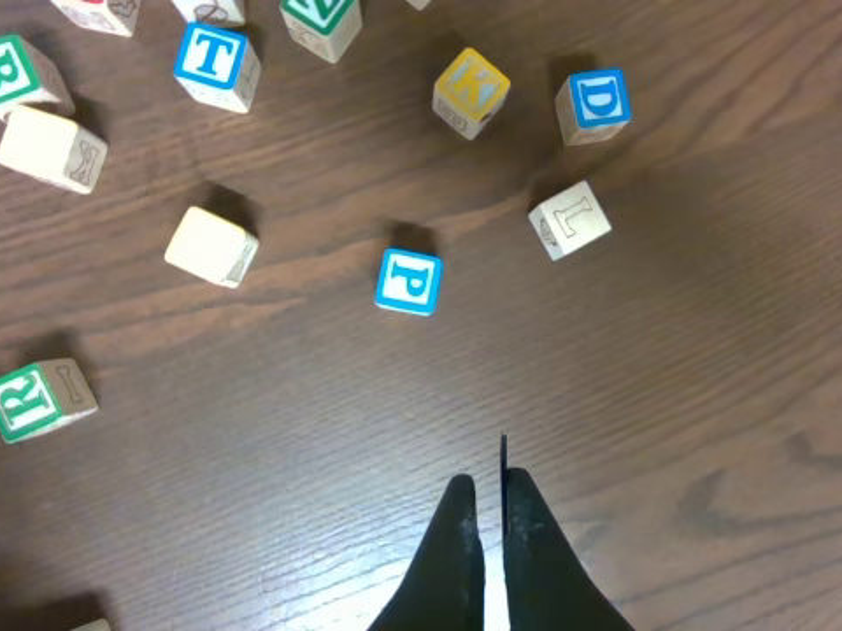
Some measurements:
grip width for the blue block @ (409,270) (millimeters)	30
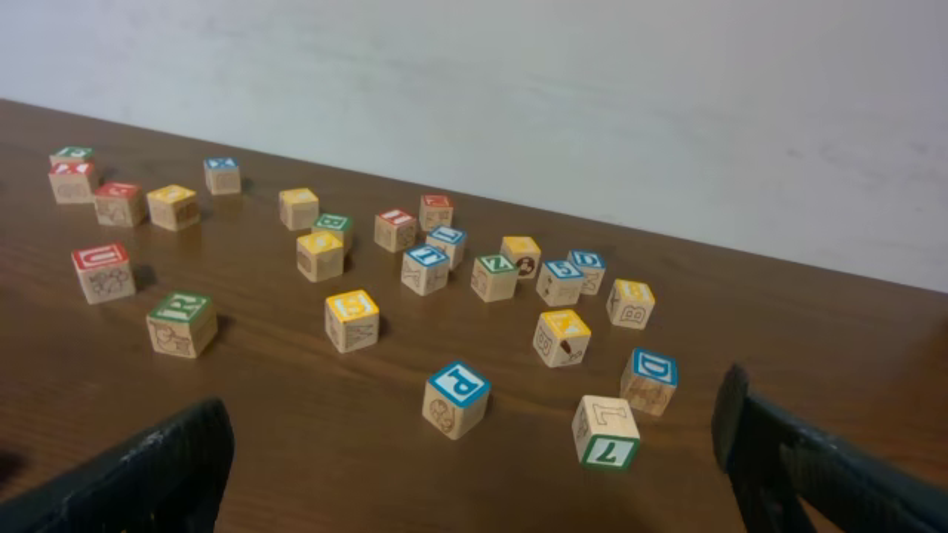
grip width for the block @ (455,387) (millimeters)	42
